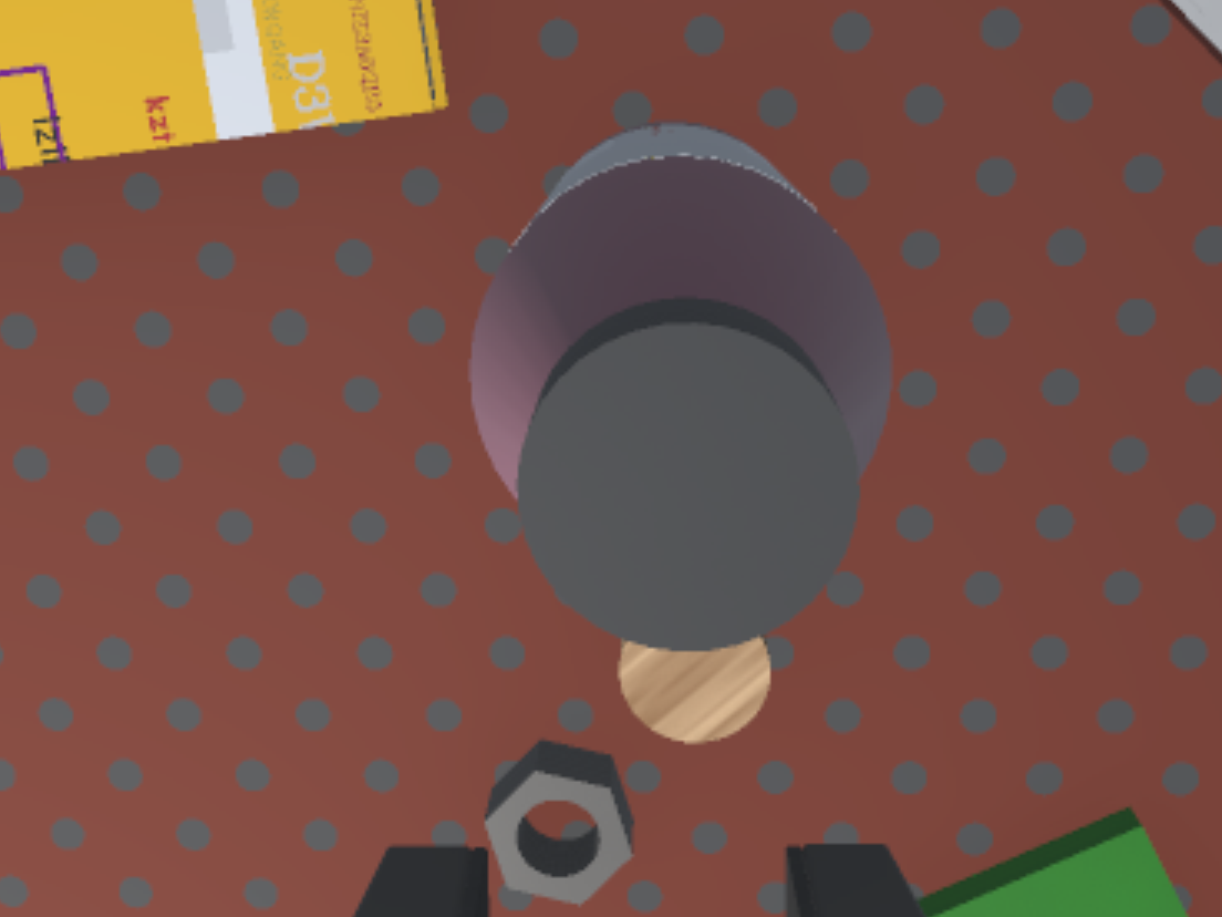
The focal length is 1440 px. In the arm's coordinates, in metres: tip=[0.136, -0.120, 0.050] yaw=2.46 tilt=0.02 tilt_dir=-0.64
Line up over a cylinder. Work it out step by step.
Cylinder: at (695, 689)
Spot straight below the gripper: (647, 454)
Offset right in the picture ≈ 0.008 m
Offset up in the picture ≈ -0.036 m
Picture right, in the arm's axes = (cos(yaw), sin(yaw)) = (cos(2.46), sin(2.46)) = (-0.777, 0.630)
Picture up, in the arm's axes = (-sin(yaw), cos(yaw)) = (-0.630, -0.777)
Move = offset right × picture right + offset up × picture up = 0.008 × (-0.777, 0.630) + (-0.036) × (-0.630, -0.777) = (0.016, 0.033) m
Target = tip + move = (0.136, -0.120) + (0.016, 0.033) = (0.152, -0.087) m
Distance to move = √(0.016² + 0.033²) = 0.037 m
Lined up already (within 0.02 m)? 0.037 ≥ 0.02, so no
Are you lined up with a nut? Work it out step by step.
Nut: at (552, 855)
Spot straight below the gripper: (647, 454)
Offset right in the picture ≈ -0.019 m
Offset up in the picture ≈ -0.081 m
Picture right, in the arm's axes = (cos(yaw), sin(yaw)) = (cos(2.46), sin(2.46)) = (-0.777, 0.630)
Picture up, in the arm's axes = (-sin(yaw), cos(yaw)) = (-0.630, -0.777)
Move = offset right × picture right + offset up × picture up = -0.019 × (-0.777, 0.630) + (-0.081) × (-0.630, -0.777) = (0.066, 0.051) m
Target = tip + move = (0.136, -0.120) + (0.066, 0.051) = (0.202, -0.069) m
Distance to move = √(0.066² + 0.051²) = 0.083 m
Lined up (within 0.02 m)? 0.083 ≥ 0.02, so no
